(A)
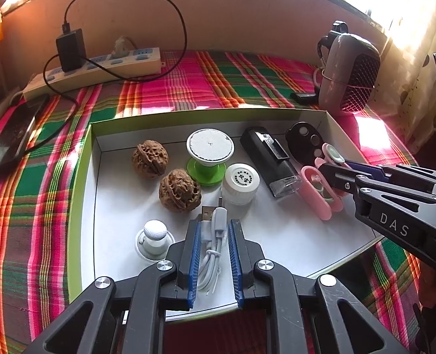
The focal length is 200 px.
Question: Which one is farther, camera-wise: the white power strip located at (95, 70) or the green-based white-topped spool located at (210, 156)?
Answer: The white power strip is more distant.

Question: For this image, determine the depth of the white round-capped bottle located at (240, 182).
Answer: The depth is 143 mm.

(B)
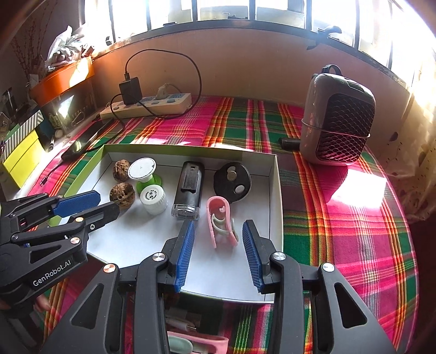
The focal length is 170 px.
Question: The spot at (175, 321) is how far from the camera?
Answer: Depth: 92 mm.

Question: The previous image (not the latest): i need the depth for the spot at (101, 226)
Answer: It's about 126 mm away.

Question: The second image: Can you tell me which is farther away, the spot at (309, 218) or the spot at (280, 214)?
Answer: The spot at (309, 218), by depth.

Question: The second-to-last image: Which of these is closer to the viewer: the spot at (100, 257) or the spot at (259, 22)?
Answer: That would be the spot at (100, 257).

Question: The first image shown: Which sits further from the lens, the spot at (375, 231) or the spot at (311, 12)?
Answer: The spot at (311, 12) is farther.

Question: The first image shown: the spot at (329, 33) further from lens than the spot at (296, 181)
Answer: yes

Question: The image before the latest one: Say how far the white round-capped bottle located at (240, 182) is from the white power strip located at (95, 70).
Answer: I'd say 274 mm.

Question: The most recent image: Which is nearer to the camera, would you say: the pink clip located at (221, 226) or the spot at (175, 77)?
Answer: The pink clip located at (221, 226) is closest.

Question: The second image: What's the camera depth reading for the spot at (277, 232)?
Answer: Looks like 128 mm.

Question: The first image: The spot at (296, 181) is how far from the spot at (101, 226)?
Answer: Somewhere around 150 mm.

